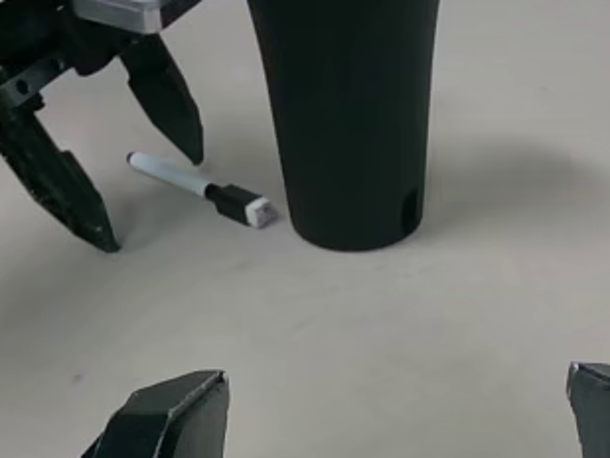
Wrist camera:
Is point (480, 346) less than 0.1m away from where the picture was taken? Answer yes or no. -> No
What depth does the camera see point (64, 208) at? Use a full sentence. -> The depth of point (64, 208) is 0.319m.
What's the distance to point (537, 326) from the camera position? Use a full sentence. -> The z-distance from the camera to point (537, 326) is 0.271m.
In this picture, how far from the camera is point (387, 81)? Use a full sentence. -> From where the picture was taken, point (387, 81) is about 0.274m away.
how much further is point (255, 216) than point (476, 326) from the cam
Use a full sentence. -> The depth of point (255, 216) minus the depth of point (476, 326) comes out to 0.060m.
How far into the scene is point (166, 344), counting from the camera? Use a full sentence. -> Point (166, 344) is at a depth of 0.276m.
Using depth, how far is point (476, 326) from point (537, 326)? Use a full sentence. -> The distance separating point (476, 326) and point (537, 326) is roughly 0.021m.
